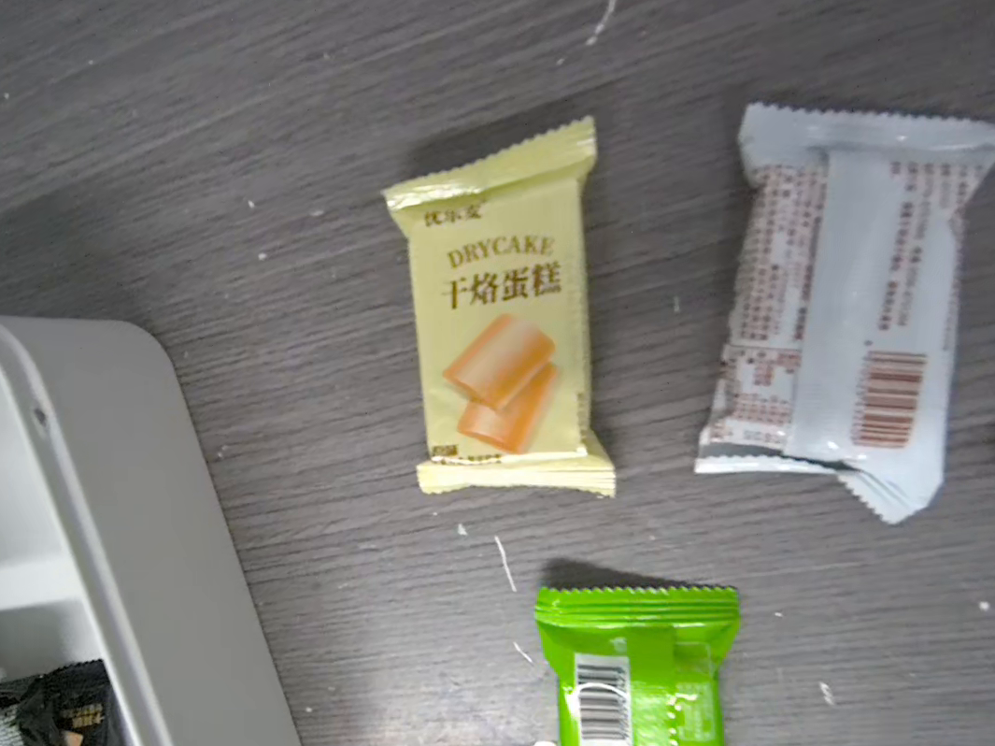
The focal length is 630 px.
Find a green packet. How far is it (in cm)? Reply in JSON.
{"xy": [647, 738], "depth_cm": 17.3}
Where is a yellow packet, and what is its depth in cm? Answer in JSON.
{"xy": [503, 310], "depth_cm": 16.3}
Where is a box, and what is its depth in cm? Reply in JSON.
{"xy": [141, 506], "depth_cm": 17.6}
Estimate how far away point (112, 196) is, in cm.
20.1
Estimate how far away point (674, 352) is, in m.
0.169
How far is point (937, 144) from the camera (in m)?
0.139
